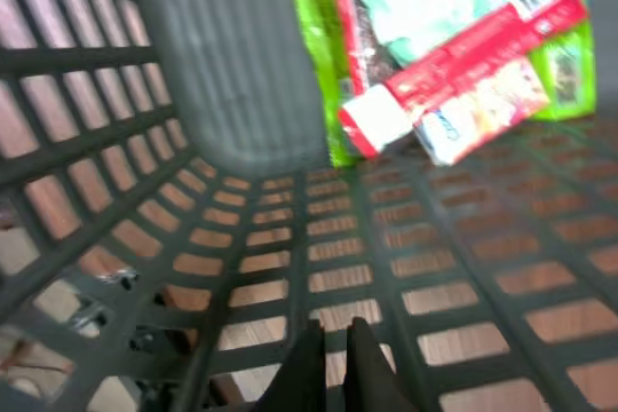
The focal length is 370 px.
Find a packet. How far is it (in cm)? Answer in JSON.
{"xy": [430, 89], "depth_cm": 20.2}
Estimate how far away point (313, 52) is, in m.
0.238
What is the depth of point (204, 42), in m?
0.238
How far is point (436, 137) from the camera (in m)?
0.213
